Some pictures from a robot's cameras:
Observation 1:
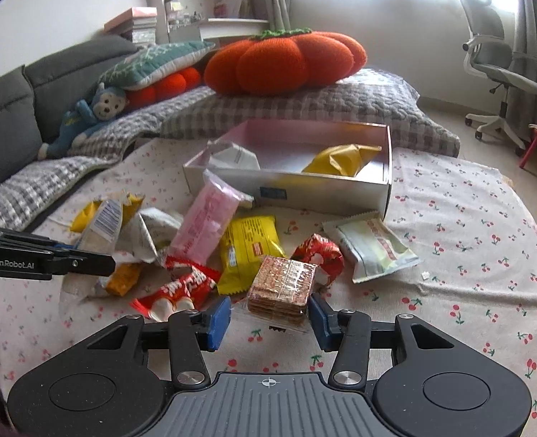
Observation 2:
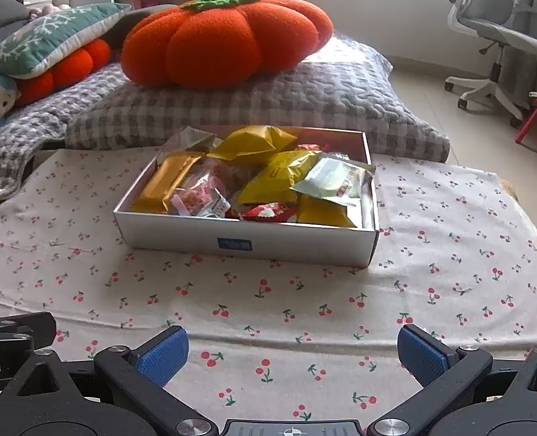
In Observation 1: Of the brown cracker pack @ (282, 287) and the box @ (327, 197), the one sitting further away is the box.
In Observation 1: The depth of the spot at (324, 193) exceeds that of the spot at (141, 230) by 4.7 centimeters.
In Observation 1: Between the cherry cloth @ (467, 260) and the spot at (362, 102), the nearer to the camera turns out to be the cherry cloth @ (467, 260).
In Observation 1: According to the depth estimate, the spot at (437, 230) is 24.6 centimeters from the camera.
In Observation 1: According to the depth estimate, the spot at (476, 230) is 23.7 centimeters from the camera.
